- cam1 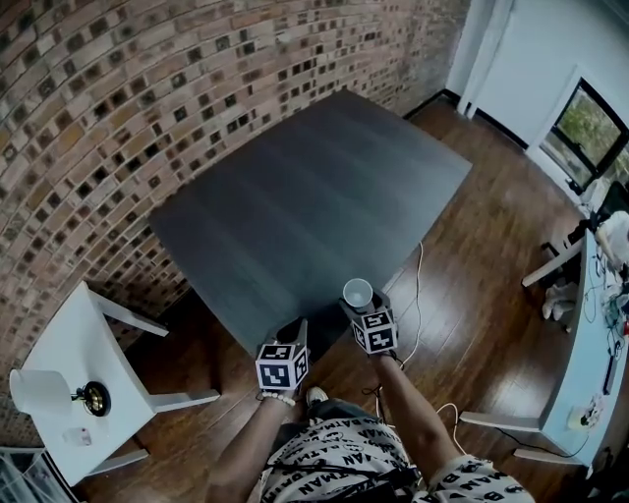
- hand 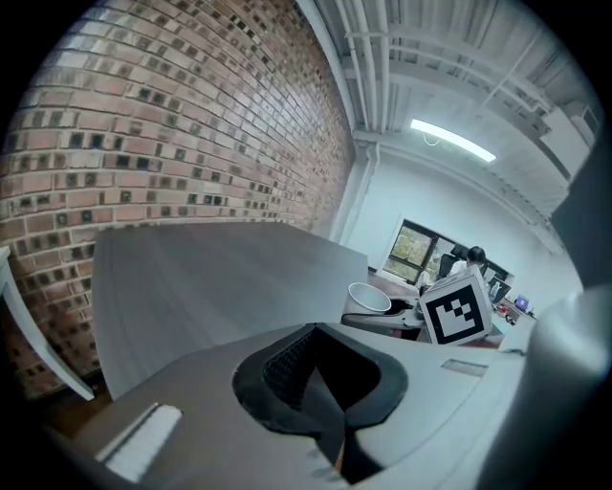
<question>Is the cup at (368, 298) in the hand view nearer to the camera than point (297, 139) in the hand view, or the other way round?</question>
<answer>That's the cup at (368, 298) in the hand view.</answer>
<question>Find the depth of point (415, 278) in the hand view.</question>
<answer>Its depth is about 9.4 ft.</answer>
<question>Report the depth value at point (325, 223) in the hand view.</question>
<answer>Approximately 8.4 ft.</answer>
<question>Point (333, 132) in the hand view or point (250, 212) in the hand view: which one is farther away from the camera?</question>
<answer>Point (333, 132) in the hand view.</answer>
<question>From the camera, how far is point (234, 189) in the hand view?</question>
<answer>About 2.4 ft from the camera.</answer>
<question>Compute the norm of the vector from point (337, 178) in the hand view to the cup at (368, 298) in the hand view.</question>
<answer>Somewhere around 7.5 ft.</answer>
